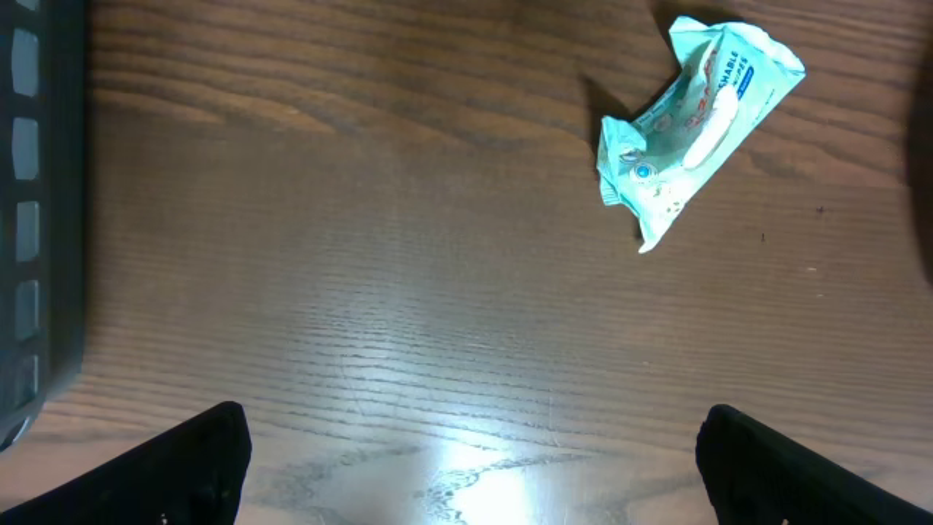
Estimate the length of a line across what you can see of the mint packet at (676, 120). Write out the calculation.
True size ≈ 11.3 cm
Endpoints: (605, 202), (758, 28)
Size in the image = √((758 − 605)² + (202 − 28)²) = 232 px
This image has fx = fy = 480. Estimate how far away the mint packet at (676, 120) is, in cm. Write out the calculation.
Depth = focal length × true size / size in the image = 480 × 11.3 / 232 = 23.4 cm
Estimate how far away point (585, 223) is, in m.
0.28
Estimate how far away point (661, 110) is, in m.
0.25
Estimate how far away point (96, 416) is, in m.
0.28
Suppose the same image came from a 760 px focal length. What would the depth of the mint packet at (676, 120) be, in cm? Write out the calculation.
Depth = focal length × true size / size in the image = 760 × 11.3 / 232 = 37.0 cm
